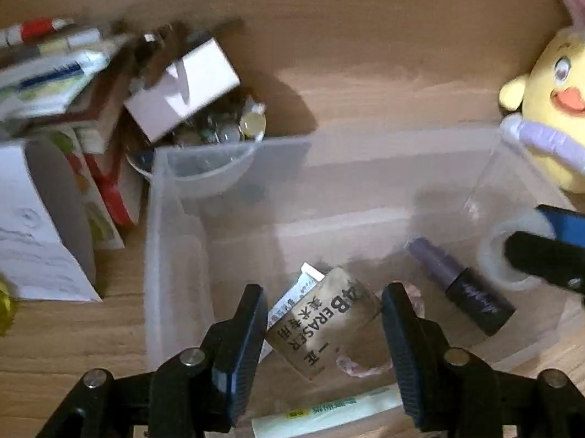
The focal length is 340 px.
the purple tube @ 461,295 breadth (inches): 1
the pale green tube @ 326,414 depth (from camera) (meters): 0.15
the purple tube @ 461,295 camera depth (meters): 0.20
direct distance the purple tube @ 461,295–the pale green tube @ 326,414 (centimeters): 11
